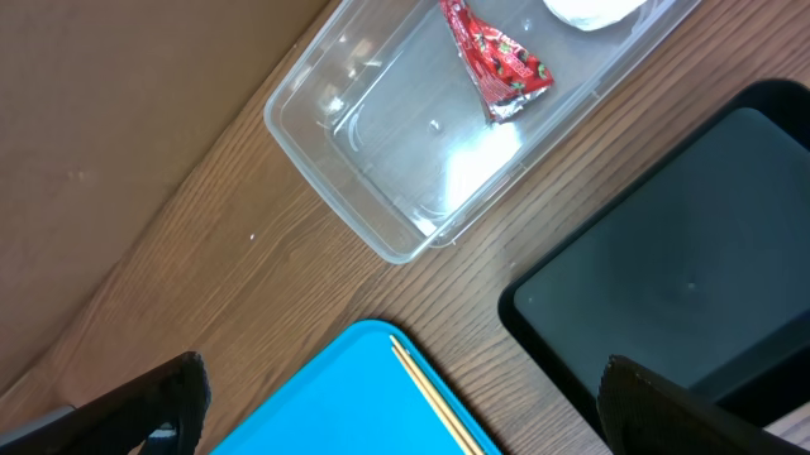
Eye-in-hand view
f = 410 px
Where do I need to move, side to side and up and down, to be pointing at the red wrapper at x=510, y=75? 9.6 cm to the right; 4.2 cm up
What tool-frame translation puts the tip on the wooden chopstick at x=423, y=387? 2.1 cm to the right; 25.1 cm down; 23.9 cm forward
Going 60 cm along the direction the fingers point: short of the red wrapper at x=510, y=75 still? no
